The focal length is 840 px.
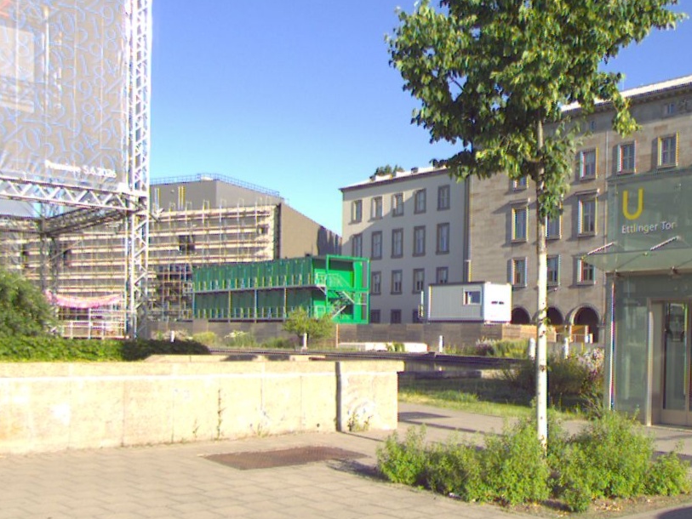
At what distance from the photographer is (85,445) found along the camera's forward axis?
916 centimetres

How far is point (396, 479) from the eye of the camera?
25.5 feet

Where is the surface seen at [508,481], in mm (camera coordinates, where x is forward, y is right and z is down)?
(7003, 1393, 1816)

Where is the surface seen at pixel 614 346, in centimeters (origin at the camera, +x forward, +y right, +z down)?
(1476, 478, 149)

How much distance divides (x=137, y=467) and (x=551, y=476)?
401 centimetres

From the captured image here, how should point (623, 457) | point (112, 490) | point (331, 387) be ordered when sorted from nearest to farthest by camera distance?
1. point (112, 490)
2. point (623, 457)
3. point (331, 387)

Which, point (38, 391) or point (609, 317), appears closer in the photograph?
point (38, 391)

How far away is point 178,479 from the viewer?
751cm

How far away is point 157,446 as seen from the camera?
9361 mm

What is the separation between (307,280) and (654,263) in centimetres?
6369

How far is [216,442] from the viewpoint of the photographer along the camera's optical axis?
972 centimetres

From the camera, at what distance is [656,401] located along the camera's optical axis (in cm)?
1436

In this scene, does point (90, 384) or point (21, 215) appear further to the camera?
point (21, 215)

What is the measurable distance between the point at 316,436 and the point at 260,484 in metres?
3.04

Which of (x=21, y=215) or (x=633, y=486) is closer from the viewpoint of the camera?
(x=633, y=486)

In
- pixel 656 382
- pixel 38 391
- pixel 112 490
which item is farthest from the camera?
pixel 656 382

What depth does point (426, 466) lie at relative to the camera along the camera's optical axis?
781cm

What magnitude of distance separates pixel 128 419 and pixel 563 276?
64.0 metres

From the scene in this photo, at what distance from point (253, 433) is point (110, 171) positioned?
785 centimetres

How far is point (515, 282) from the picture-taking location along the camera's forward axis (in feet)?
243

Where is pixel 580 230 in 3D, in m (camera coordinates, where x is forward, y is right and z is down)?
(69.01, 19.32, -2.21)

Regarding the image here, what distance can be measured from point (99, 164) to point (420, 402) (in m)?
7.45

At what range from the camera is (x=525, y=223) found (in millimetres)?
76547
